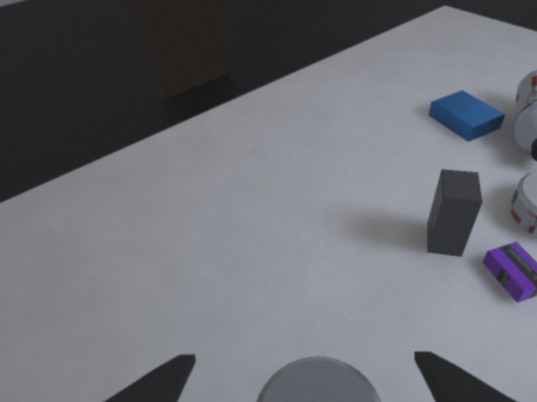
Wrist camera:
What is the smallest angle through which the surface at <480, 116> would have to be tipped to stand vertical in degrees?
89°

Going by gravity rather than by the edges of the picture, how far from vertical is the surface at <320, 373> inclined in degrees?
90°

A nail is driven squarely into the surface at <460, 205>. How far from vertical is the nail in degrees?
89°

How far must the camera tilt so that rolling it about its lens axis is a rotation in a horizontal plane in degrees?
47°

